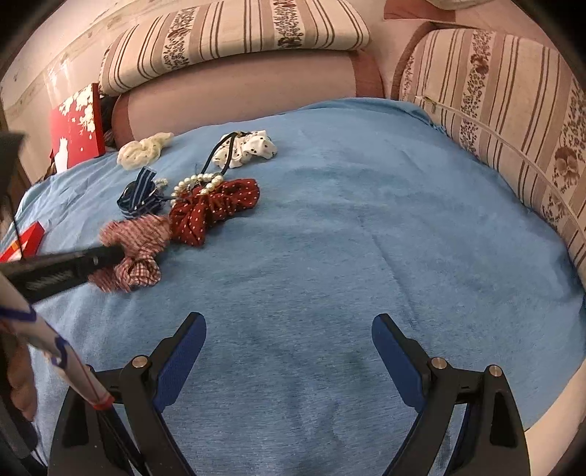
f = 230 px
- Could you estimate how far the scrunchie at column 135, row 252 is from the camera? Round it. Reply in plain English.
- It's about 0.16 metres away.
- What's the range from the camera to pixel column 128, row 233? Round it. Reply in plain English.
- It's roughly 0.16 metres from the lens.
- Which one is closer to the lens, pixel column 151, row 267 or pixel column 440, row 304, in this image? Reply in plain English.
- Pixel column 440, row 304.
